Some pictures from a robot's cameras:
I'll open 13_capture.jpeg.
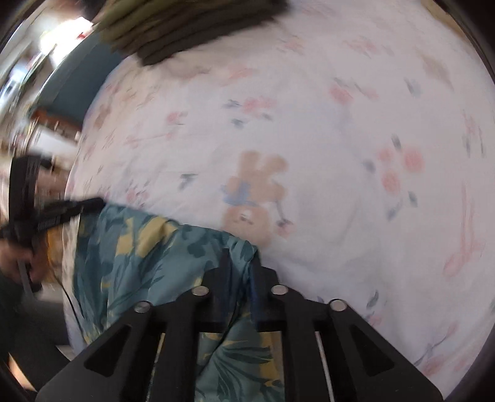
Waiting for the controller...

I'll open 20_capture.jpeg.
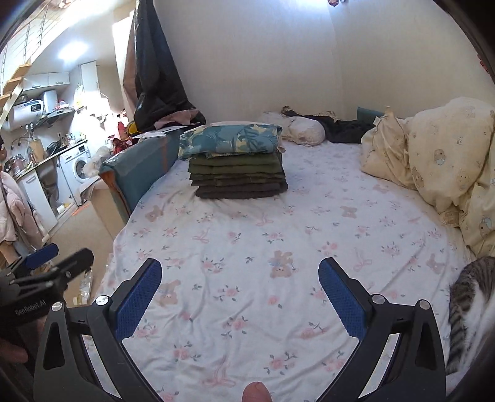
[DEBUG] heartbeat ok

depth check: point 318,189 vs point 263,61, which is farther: Seen from the camera, of point 318,189 and point 263,61 the further one is point 263,61.
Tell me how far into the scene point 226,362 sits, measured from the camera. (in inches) The estimated depth of point 226,362 from the camera is 8.6 inches.
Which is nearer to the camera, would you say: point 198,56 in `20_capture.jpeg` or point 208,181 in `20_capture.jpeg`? When point 198,56 in `20_capture.jpeg` and point 208,181 in `20_capture.jpeg` are compared by distance to the camera, the closer is point 208,181 in `20_capture.jpeg`.
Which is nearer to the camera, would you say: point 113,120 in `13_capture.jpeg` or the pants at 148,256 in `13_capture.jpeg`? Measured from the camera, the closer of point 113,120 in `13_capture.jpeg` and the pants at 148,256 in `13_capture.jpeg` is the pants at 148,256 in `13_capture.jpeg`.
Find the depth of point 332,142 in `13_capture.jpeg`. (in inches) The estimated depth of point 332,142 in `13_capture.jpeg` from the camera is 4.7 inches.
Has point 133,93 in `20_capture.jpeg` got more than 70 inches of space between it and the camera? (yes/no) no
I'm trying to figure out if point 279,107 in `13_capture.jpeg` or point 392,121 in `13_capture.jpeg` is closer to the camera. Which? Comparing how far point 279,107 in `13_capture.jpeg` and point 392,121 in `13_capture.jpeg` are from the camera, the nearer is point 392,121 in `13_capture.jpeg`.
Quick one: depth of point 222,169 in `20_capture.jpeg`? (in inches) The image puts point 222,169 in `20_capture.jpeg` at a depth of 22.8 inches.
